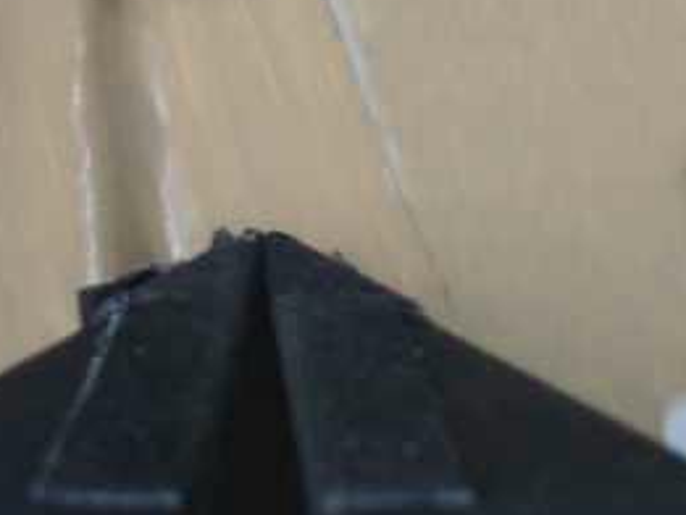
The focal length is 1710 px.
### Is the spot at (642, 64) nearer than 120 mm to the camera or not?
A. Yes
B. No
B

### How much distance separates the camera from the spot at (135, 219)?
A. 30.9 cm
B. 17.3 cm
B

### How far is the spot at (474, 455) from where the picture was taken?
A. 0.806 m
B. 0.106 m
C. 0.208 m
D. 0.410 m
B

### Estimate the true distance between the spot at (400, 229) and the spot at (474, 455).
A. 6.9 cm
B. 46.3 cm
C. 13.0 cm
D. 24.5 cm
A

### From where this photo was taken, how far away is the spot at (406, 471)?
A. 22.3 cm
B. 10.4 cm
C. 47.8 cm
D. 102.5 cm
B

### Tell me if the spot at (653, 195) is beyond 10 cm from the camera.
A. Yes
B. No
A

